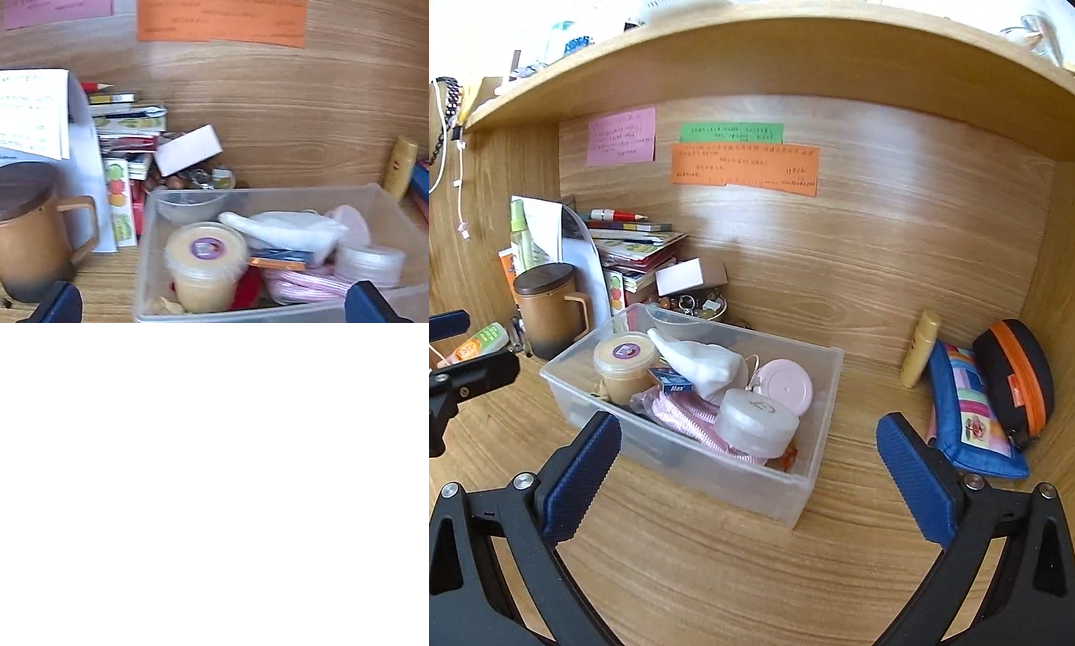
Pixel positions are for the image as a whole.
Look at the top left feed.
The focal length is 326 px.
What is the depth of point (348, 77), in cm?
40.2
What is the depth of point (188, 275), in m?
0.239
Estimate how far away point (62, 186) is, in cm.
30.4
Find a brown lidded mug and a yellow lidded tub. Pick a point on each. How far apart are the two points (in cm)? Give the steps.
Brown lidded mug: pixel (29, 232), depth ≈ 24.0 cm
Yellow lidded tub: pixel (206, 261), depth ≈ 25.1 cm
Gap in the image plane ≈ 15.0 cm
Depth gap = 25.1 − 24.0 = 1.1 cm
Straight-line distance = √(gap in the image plane² + depth gap²) = √(15.0² + 1.1²) = 15.0 cm
